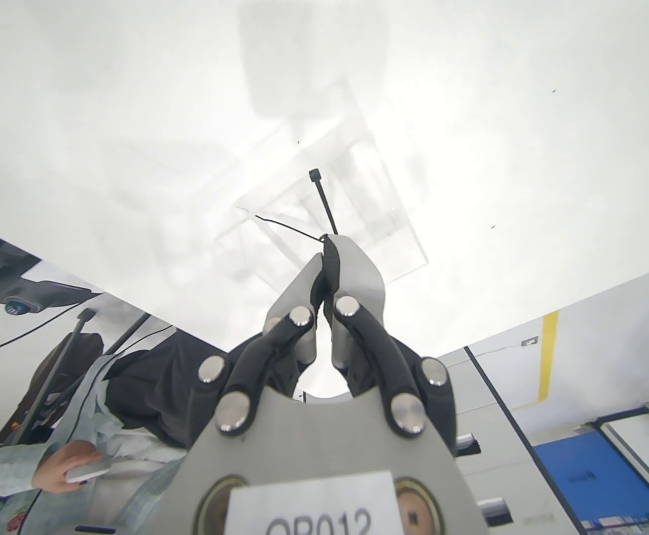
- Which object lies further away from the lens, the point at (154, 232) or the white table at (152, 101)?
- It's the point at (154, 232).
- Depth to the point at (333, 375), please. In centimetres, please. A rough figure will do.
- About 30 centimetres.
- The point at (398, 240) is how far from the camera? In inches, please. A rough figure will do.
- It's 7 inches away.
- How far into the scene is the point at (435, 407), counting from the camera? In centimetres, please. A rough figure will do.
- It's roughly 7 centimetres from the lens.
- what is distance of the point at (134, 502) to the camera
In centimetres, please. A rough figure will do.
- Roughly 60 centimetres.
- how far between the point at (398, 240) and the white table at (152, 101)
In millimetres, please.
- That's roughly 177 millimetres.
